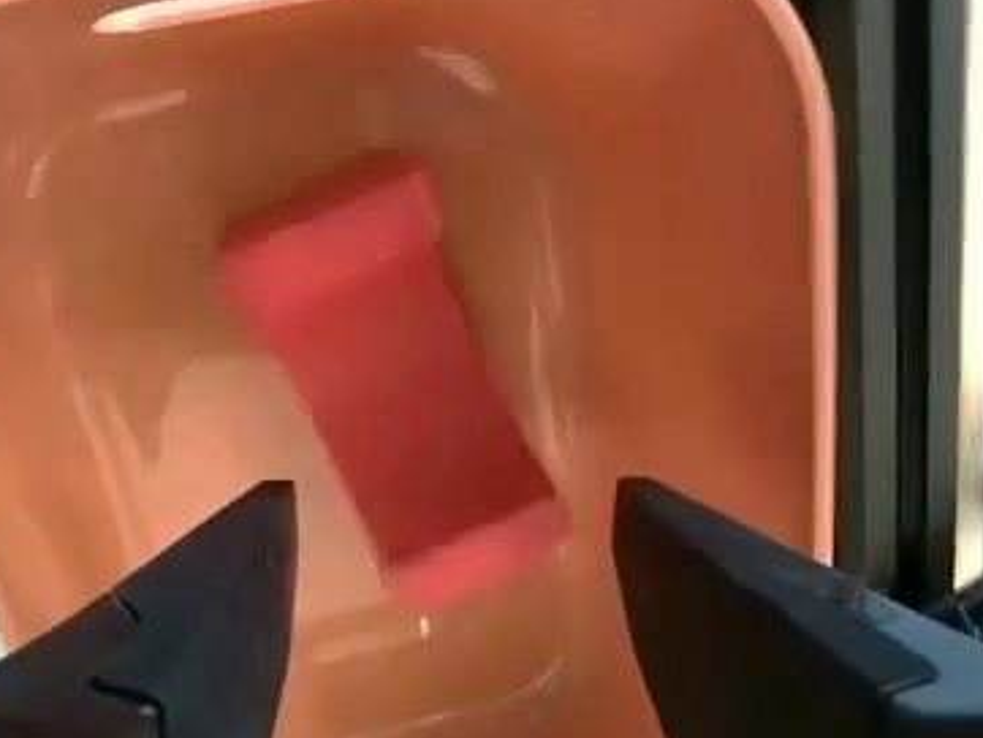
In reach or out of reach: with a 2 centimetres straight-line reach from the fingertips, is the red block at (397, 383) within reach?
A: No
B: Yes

A

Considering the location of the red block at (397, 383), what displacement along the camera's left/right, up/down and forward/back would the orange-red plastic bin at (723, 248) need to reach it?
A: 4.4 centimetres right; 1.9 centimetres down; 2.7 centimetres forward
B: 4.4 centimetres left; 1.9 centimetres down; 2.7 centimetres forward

B

